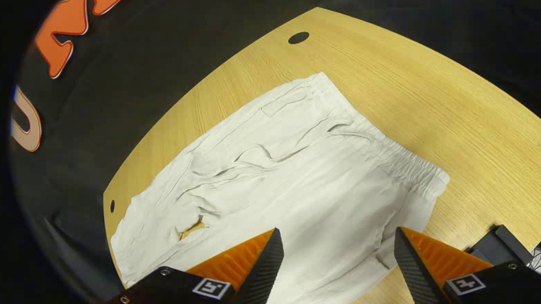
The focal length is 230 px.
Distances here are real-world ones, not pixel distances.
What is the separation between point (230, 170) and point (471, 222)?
0.351m

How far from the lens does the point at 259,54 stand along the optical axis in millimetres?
525

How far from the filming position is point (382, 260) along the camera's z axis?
0.605ft

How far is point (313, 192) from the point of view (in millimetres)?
264

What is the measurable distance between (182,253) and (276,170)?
0.248 metres

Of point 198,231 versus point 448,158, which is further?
point 198,231

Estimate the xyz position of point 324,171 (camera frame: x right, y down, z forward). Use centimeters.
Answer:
(6.7, 2.8, 26.9)

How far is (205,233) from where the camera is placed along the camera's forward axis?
0.326 meters

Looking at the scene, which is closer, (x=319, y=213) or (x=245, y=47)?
(x=319, y=213)

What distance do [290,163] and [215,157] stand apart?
0.533 feet

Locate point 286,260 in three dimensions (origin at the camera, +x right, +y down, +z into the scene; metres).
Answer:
(0.011, 0.150, 0.240)

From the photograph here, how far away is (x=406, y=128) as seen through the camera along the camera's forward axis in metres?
0.248

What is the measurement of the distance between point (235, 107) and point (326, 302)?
1.358ft

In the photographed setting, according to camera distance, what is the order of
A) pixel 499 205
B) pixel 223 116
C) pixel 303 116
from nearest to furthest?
pixel 499 205, pixel 303 116, pixel 223 116

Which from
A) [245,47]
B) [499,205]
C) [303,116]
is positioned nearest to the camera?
[499,205]

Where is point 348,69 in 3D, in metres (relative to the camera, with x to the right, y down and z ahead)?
(0.133, -0.169, 0.350)

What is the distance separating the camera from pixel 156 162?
52.9 centimetres

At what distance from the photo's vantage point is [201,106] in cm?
53.1

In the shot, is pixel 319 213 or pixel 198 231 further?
pixel 198 231

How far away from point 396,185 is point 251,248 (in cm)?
17.5

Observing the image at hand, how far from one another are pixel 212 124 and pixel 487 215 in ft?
1.654

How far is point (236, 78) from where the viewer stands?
51.4cm

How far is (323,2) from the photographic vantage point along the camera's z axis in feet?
1.740
